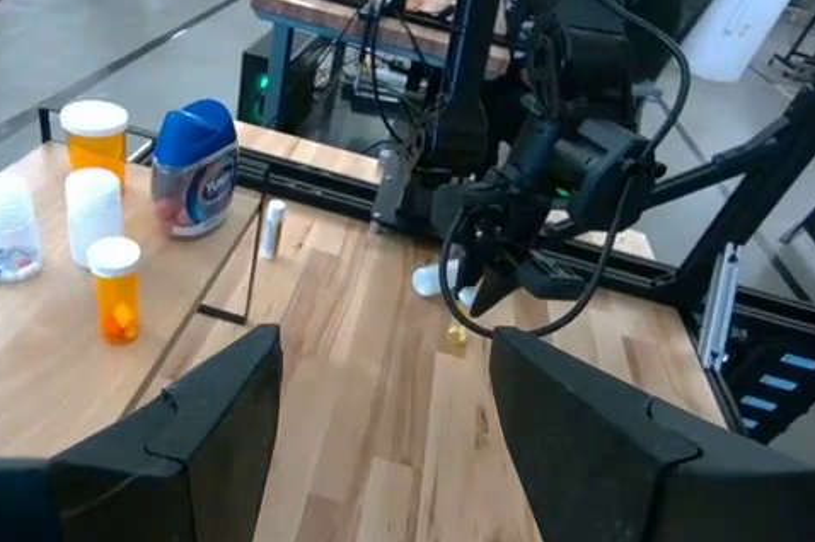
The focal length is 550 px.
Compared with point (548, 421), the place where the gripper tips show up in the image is higher.
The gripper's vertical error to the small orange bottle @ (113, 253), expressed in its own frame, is 0.043m down.
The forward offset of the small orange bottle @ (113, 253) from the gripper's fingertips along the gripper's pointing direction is 0.181m.
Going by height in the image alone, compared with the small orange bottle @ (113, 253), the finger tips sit lower.
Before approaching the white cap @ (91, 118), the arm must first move 0.198m left and 0.013m up.
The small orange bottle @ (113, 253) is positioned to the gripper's left.
